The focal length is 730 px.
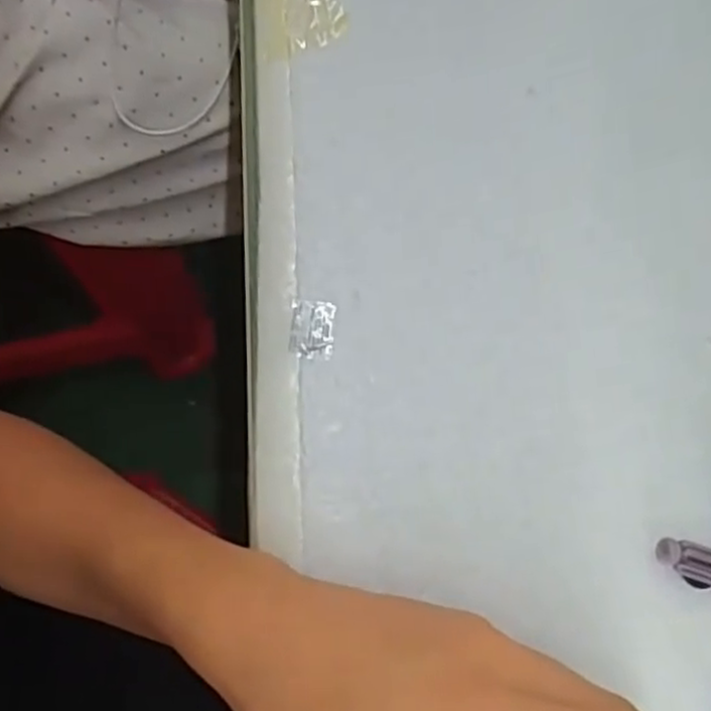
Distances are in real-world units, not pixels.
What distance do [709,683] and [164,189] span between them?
459 mm

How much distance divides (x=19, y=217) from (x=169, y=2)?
0.19 meters

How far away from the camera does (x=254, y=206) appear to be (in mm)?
319

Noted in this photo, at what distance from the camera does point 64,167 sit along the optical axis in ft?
1.64

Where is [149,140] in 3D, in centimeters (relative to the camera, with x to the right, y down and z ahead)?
(-14.3, -14.8, 49.3)

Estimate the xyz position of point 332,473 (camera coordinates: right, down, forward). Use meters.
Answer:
(-0.010, 0.046, 0.284)

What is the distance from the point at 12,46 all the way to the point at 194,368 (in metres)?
0.61

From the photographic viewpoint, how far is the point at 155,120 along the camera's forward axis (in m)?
0.49

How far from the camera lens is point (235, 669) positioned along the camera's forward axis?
0.734 ft

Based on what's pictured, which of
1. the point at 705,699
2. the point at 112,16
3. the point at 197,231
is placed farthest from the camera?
the point at 197,231

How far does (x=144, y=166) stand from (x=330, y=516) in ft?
1.15

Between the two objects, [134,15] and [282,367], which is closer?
[282,367]

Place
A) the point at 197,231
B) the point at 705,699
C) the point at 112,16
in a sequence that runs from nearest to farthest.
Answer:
the point at 705,699 < the point at 112,16 < the point at 197,231

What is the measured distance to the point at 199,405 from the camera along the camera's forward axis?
106.6 centimetres

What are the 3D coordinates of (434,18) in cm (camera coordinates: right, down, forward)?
(7.1, -31.2, 67.5)

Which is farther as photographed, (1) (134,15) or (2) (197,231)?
(2) (197,231)

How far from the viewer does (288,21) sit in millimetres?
339

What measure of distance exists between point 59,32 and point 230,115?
11.7 cm

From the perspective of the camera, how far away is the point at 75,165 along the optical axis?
49.9 centimetres

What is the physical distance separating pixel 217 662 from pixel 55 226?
1.447 ft

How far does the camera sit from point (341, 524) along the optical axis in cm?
27.8

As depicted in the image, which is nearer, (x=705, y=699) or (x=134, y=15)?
(x=705, y=699)

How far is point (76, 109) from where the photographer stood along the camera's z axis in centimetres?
47.7
